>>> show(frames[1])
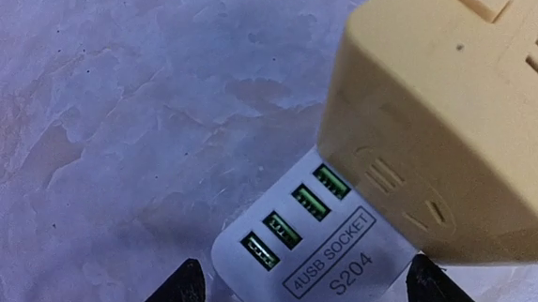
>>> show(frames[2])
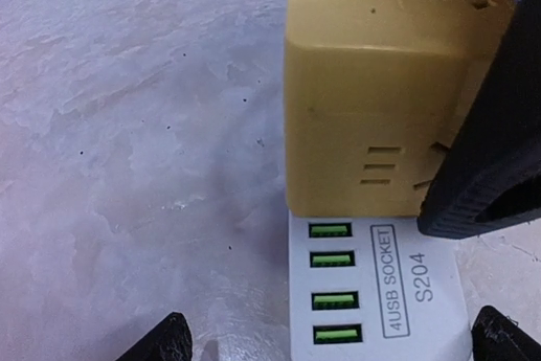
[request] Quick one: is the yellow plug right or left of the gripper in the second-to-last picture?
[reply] Right.
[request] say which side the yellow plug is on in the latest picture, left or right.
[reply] Right.
